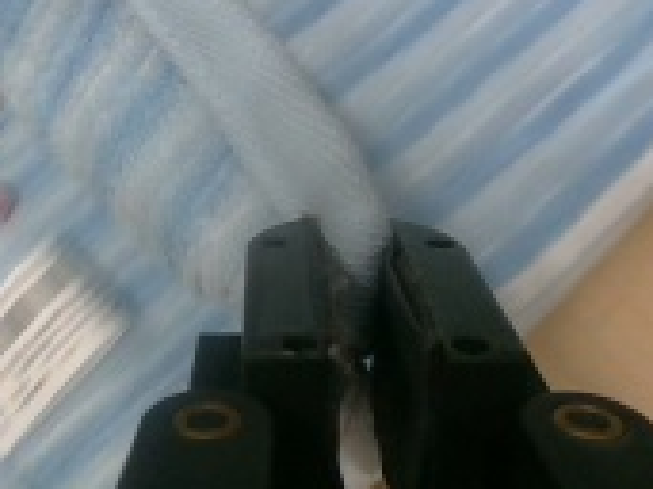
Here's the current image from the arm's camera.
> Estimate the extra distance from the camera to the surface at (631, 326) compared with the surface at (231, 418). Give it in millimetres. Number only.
113
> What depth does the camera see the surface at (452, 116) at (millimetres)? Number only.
194
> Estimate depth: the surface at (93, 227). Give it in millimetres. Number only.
183
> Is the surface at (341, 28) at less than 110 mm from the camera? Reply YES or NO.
NO
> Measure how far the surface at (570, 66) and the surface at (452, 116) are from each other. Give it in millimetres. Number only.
31
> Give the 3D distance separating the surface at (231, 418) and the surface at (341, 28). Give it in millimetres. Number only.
143
